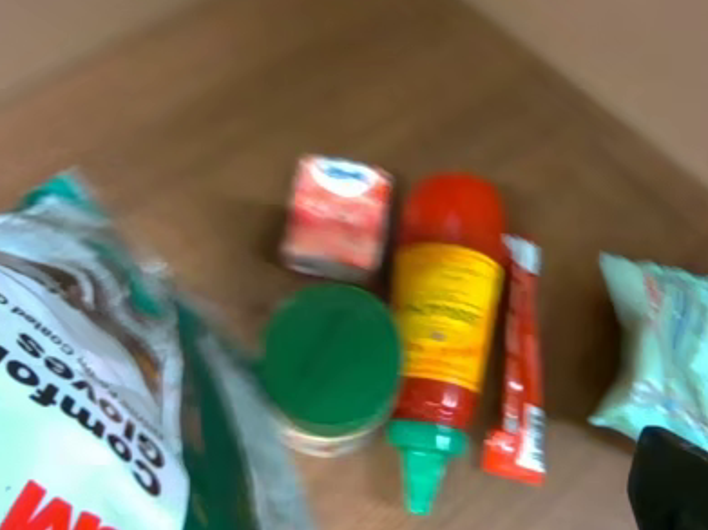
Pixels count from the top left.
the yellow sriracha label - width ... 5.4 centimetres
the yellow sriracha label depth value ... 32.1 centimetres
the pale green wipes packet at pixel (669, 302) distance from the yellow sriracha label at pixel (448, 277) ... 13.3 centimetres
